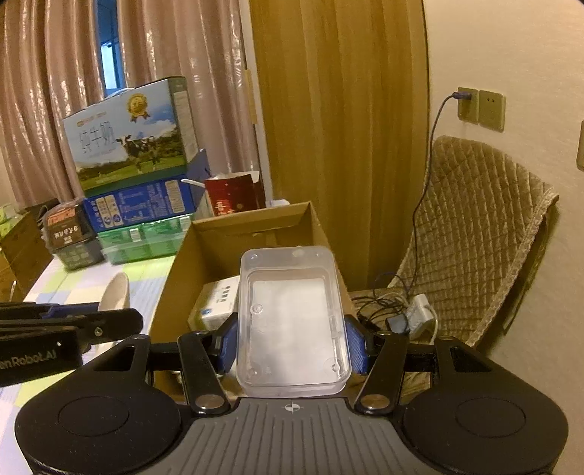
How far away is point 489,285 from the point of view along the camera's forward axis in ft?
1.669

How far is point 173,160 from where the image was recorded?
1.696ft

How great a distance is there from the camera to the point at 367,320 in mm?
785

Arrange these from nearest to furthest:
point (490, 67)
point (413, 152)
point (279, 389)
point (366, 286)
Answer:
point (279, 389) < point (490, 67) < point (413, 152) < point (366, 286)

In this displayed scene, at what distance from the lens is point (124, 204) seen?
553mm

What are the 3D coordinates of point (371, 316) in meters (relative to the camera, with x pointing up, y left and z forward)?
(-0.234, -0.240, 0.802)

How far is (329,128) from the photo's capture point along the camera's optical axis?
2.416ft

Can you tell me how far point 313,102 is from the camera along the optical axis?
0.693m

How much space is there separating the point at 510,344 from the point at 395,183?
59.7cm

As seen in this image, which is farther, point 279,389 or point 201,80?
point 201,80

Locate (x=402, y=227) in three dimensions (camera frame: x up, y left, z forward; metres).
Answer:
(0.039, -0.390, 0.945)

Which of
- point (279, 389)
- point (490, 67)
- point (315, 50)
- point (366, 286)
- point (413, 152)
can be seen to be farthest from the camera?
point (366, 286)

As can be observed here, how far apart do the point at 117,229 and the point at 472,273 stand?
85.0 cm

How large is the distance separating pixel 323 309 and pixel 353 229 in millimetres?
807

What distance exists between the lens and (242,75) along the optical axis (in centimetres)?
129.9

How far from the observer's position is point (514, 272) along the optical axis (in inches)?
17.18

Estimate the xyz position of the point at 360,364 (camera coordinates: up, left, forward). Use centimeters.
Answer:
(-4.8, -2.7, 9.8)

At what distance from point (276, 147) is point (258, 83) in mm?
184

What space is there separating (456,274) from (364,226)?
35.7 cm

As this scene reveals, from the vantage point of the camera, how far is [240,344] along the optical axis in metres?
0.119

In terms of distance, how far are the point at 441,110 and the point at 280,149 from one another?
0.481 metres

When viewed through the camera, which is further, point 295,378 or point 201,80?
point 201,80

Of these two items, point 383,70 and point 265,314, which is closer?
point 265,314
